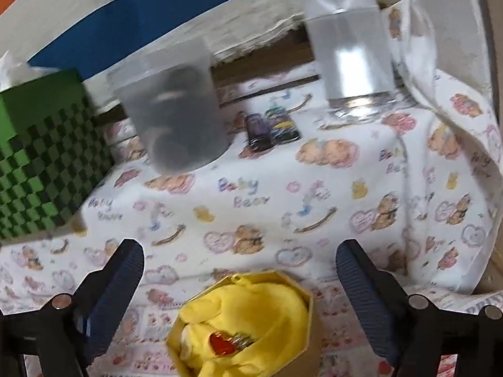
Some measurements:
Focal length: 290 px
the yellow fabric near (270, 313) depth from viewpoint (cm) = 21.9
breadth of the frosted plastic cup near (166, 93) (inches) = 3.0
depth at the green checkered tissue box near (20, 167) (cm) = 19.7
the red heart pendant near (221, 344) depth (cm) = 20.7
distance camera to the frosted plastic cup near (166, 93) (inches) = 8.7
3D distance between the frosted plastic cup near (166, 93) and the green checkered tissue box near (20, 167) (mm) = 147
